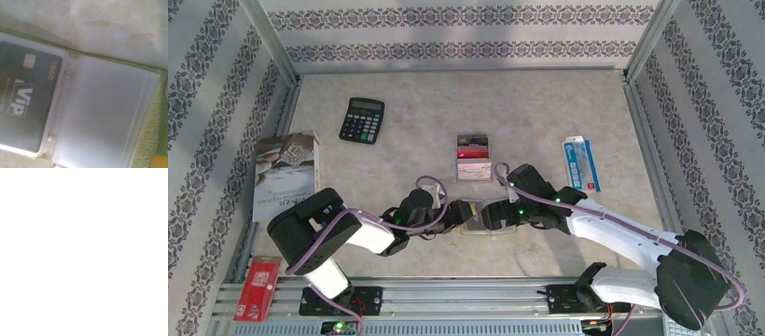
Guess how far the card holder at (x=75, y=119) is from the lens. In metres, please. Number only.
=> 0.151
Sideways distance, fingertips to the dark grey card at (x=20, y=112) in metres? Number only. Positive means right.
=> -0.040
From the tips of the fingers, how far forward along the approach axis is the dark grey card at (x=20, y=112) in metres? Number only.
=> 0.060
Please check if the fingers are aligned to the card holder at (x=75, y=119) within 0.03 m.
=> Yes.
